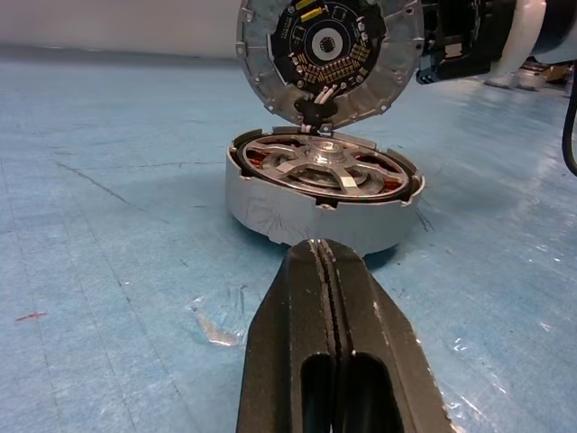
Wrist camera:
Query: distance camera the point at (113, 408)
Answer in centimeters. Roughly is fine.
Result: 9
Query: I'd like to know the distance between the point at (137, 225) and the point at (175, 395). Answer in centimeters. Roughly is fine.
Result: 9
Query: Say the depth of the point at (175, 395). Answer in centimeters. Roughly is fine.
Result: 10
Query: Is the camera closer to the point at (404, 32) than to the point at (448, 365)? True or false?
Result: False.
